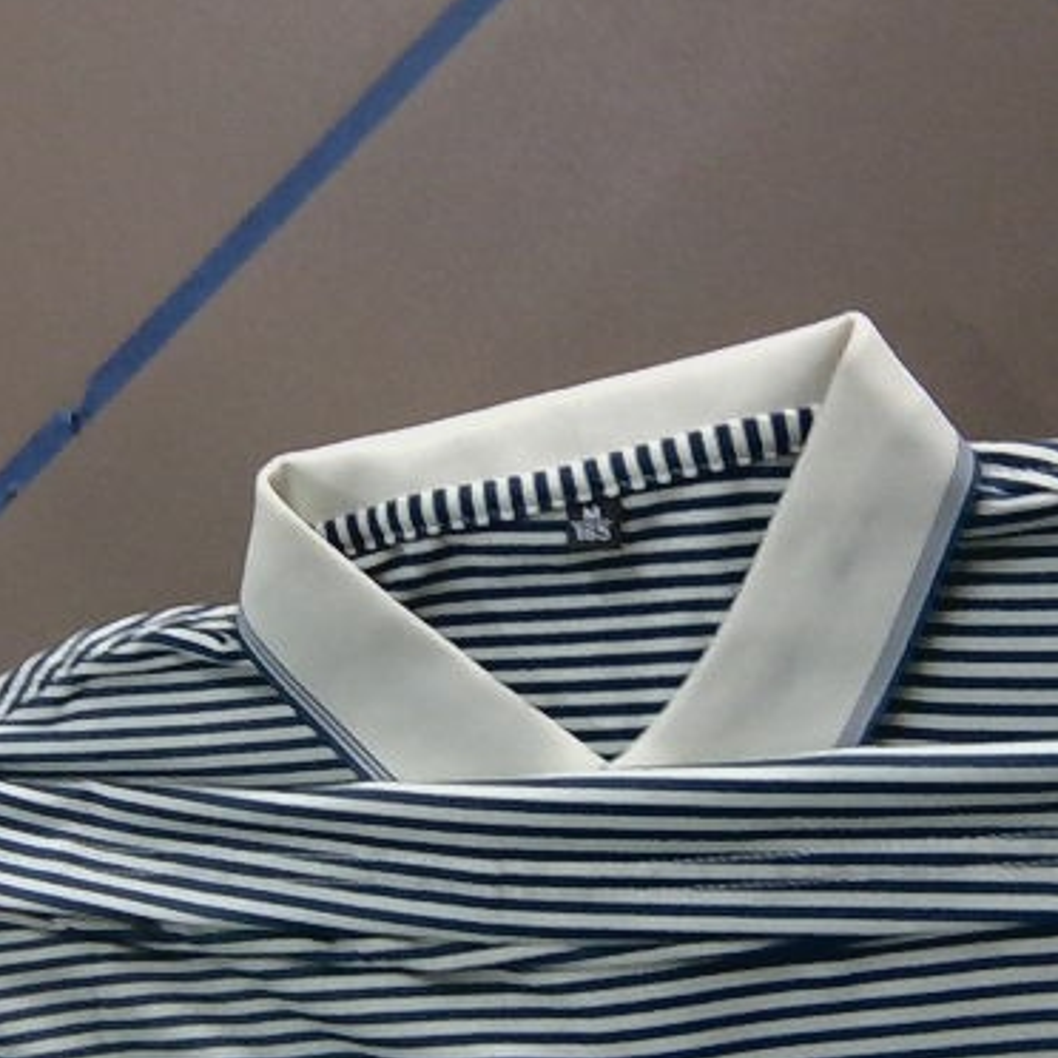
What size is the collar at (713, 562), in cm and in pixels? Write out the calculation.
Actual size ≈ 17.8 cm
Edge pixels: (273, 673), (962, 500)
Apparent size = √((962 − 273)² + (673 − 500)²) = 710 px
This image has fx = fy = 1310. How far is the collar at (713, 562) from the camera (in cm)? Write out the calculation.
Distance from the camera = focal length × actual size ÷ apparent size = 1310 × 17.8 ÷ 710 = 32.8 cm
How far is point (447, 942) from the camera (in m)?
0.331
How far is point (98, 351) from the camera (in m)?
0.382
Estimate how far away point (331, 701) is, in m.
0.345
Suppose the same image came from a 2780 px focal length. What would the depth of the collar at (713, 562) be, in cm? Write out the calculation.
Distance from the camera = focal length × actual size ÷ apparent size = 2780 × 17.8 ÷ 710 = 69.7 cm
